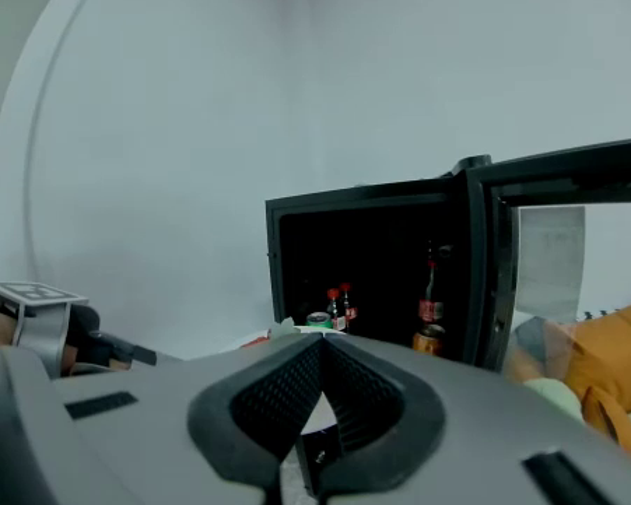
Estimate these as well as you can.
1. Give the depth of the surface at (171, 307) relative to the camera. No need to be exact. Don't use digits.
Five hundred seventy-two millimetres.
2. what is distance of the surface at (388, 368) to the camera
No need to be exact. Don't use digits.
Seventy-four millimetres.
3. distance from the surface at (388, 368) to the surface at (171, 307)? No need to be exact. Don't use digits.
Six hundred ninety-two millimetres.
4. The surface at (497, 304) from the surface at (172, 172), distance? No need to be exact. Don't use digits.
Seven hundred eighty-nine millimetres.
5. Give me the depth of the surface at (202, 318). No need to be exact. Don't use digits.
Six hundred forty-three millimetres.
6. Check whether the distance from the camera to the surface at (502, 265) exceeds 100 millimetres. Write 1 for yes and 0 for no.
1
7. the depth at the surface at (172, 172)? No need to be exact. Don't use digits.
Five hundred fifty-four millimetres.
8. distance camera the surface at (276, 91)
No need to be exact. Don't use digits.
Eight hundred three millimetres.
